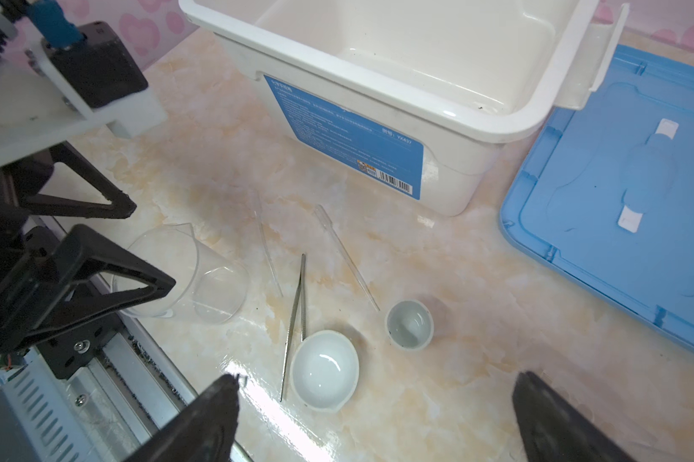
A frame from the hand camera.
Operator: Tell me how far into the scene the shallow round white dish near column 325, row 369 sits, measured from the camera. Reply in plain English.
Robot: The range from the camera to the shallow round white dish near column 325, row 369 is 28.0 centimeters.
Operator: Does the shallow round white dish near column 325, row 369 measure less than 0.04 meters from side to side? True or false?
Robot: False.
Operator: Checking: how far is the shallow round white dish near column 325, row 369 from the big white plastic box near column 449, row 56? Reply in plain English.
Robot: The shallow round white dish near column 325, row 369 and the big white plastic box near column 449, row 56 sit about 39.0 centimeters from each other.
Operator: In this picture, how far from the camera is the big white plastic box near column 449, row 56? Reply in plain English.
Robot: The big white plastic box near column 449, row 56 appears at a camera distance of 38.2 centimeters.
